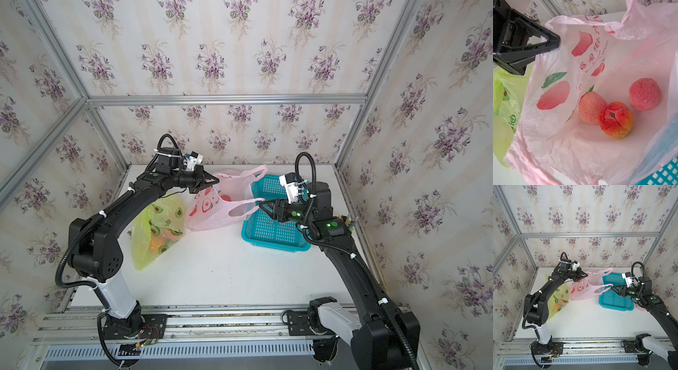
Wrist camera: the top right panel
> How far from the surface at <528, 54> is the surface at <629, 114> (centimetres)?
Approximately 22.5 cm
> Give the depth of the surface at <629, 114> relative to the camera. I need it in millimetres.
Approximately 389 mm
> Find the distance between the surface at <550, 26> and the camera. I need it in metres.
Approximately 0.269 m
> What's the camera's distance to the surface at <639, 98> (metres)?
Approximately 0.386 m
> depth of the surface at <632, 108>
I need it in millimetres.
Approximately 434 mm
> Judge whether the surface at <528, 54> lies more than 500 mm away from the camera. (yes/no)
No
